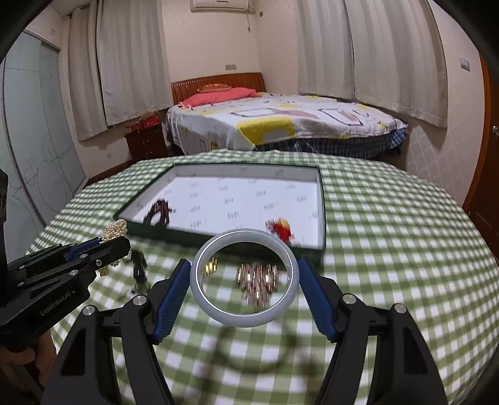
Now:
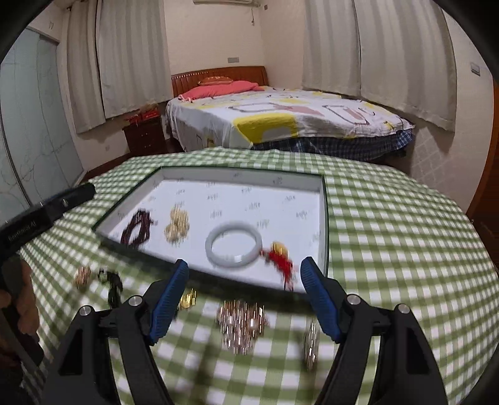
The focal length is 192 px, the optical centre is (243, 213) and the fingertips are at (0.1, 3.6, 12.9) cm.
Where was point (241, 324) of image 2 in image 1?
[258, 280]
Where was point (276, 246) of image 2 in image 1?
[281, 221]
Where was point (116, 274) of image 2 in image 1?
[140, 252]
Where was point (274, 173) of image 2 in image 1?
[277, 167]
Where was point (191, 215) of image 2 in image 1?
[205, 203]
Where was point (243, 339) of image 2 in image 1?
[261, 293]
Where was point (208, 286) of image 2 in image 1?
[226, 255]
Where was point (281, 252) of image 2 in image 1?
[285, 225]
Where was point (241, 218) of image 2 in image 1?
[250, 203]
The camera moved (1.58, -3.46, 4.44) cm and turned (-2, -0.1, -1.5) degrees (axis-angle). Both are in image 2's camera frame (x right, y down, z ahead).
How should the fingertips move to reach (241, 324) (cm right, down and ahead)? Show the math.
In image 1: (258, 280)
Lens distortion: too large to triangulate
Estimated depth ≈ 14.8 cm
Right of the camera ≈ -0.1 cm
Down from the camera ≈ 9.7 cm
Offset = (right, down, depth) - fingertips = (-0.1, 9.7, 14.8) - (0.1, 3.6, 12.9) = (-0.2, 6.1, 1.9) cm
If I closed now, would that point be between the fingertips? no
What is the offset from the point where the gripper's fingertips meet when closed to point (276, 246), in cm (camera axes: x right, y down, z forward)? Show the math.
In image 1: (281, 221)
Lens distortion: small
Corrected for the turn = (281, 221) rotated by (2, 0.1, 1.5) degrees = (281, 215)
Shift in y = 215 - 246 = -31 px
Pixels from centre = 215 - 213 = 2 px
Depth = (focal length * move down - pixels from centre * move ahead) / shift = (192 * (-3.46) - 2 * 4.44) / (-31) = (-664.32 - 8.88) / (-31) = -673.2 / (-31) = 21.7 cm
Right of the camera = (x - centre x) * depth / focal length = (276 - 243) * 21.7 / 192 = 3.7 cm
Down from the camera = (y - centre y) * depth / focal length = (246 - 213) * 21.7 / 192 = 3.7 cm
Offset = (right, down, depth) - fingertips = (3.7, 3.7, 21.7) - (0.1, 3.6, 12.9) = (3.6, 0.1, 8.8) cm
If I closed now, would that point be between the fingertips? no
